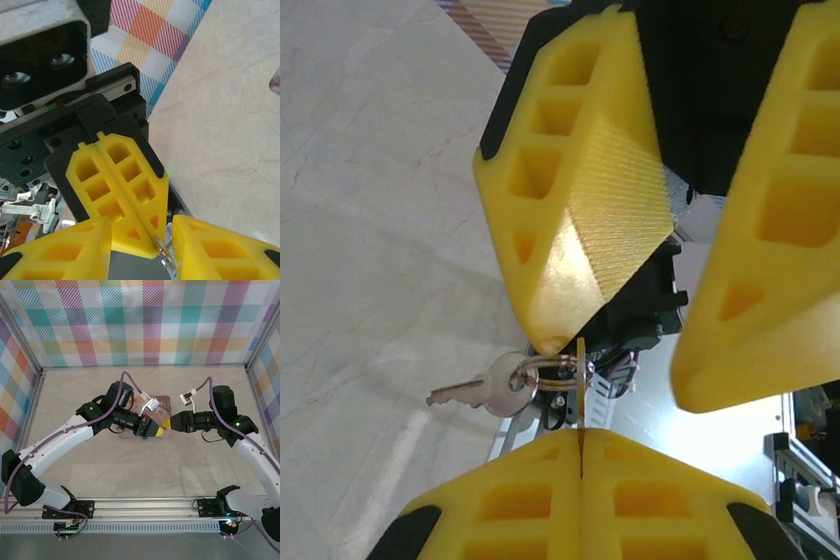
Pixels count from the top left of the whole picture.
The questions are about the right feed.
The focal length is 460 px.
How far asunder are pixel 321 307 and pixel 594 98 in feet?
1.03

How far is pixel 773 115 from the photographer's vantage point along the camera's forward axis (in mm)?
65

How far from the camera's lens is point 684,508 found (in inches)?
2.59

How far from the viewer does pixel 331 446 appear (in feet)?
1.02

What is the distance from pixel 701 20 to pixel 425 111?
1.377 ft

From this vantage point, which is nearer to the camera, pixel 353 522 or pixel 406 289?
pixel 353 522

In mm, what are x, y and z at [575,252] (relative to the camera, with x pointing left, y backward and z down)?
(-3, -85, -5)

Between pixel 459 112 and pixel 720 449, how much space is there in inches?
21.92

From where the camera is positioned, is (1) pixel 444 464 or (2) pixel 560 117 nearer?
(2) pixel 560 117

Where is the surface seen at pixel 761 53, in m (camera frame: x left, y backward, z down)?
(-0.044, -0.098, -0.050)

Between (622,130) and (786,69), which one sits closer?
(786,69)

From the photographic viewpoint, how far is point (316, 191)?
363mm

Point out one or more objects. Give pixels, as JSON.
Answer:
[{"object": "thin brassy strip", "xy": [582, 356]}]

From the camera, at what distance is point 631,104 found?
91 mm

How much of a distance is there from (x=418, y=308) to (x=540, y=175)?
326mm

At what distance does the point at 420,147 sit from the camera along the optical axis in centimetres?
44.7

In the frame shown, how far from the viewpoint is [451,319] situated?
0.41 metres

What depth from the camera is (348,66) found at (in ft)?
1.38
